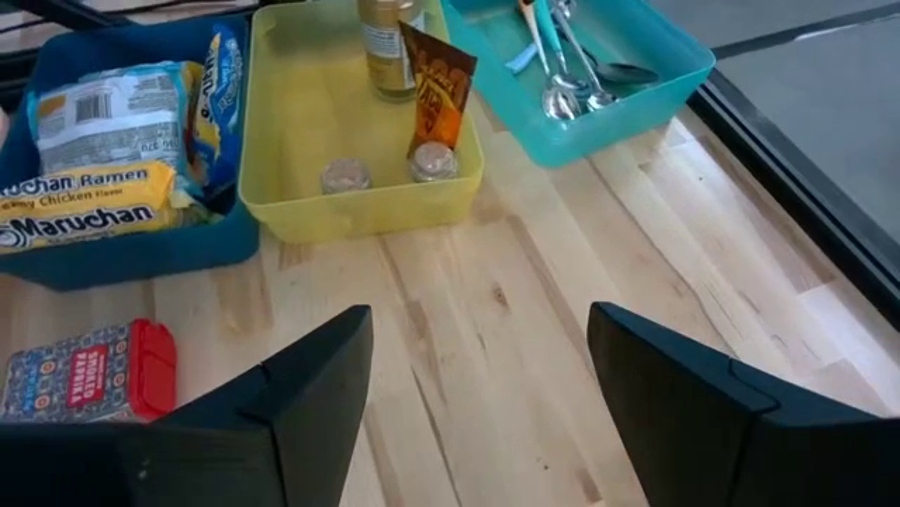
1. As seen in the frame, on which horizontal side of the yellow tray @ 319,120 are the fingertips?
Right
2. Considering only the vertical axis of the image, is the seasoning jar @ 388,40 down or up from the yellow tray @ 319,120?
Up
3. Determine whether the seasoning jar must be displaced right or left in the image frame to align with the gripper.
Right
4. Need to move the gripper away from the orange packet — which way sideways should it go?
Right
